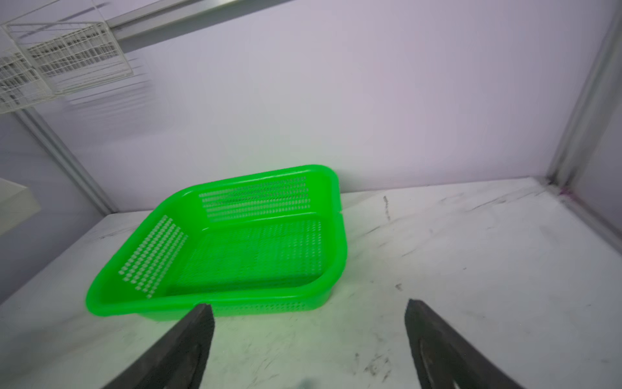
Query: Find the left/right offset of the basket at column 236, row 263 relative to the tips of the gripper.
Result: Centering the tool tip on the basket calls for a sideways translation of 13.1 centimeters left.
Query: How much more forward travel do the fingers need to be level with the basket?
Result: Along the gripper's pointing direction, the basket lies ahead of the fingertips by 24.8 centimeters.
